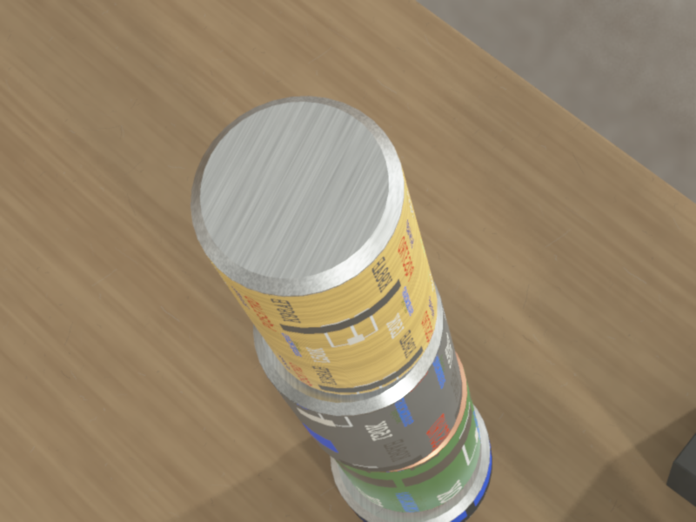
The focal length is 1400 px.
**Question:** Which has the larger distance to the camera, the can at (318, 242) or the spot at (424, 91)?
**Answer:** The spot at (424, 91)

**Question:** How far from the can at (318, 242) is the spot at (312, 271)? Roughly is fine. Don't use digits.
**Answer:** One centimetre

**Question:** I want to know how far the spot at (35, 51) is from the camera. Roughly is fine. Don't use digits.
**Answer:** Ninety centimetres

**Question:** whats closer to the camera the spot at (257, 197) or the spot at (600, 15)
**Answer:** The spot at (257, 197)

